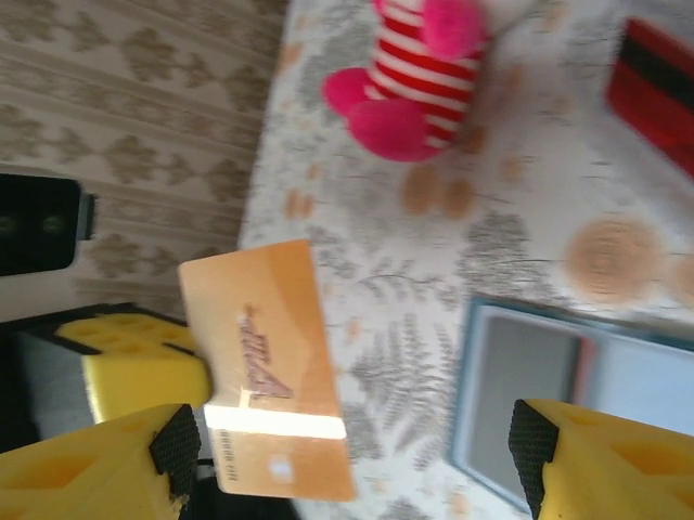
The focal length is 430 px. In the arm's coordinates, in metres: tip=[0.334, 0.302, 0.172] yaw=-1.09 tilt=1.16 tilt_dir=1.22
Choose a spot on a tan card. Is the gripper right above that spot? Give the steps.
Tan card: pixel (266, 369)
Spot straight below the gripper: (652, 401)
Error right in the picture: about -0.054 m
Error up in the picture: about 0.013 m
Picture right, in the arm's axes = (cos(yaw), sin(yaw)) = (cos(-1.09), sin(-1.09)) = (0.462, -0.887)
Picture up, in the arm's axes = (-sin(yaw), cos(yaw)) = (0.887, 0.462)
Move = error right * picture right + error up * picture up = -0.054 * (0.462, -0.887) + 0.013 * (0.887, 0.462) = (-0.013, 0.054) m
New position = tip + move = (0.334, 0.302) + (-0.013, 0.054) = (0.321, 0.356) m
Length of the move = sqrt((-0.013)^2 + 0.054^2) = 0.056 m
Lined up (within 0.02 m)? 0.056 >= 0.02, so no
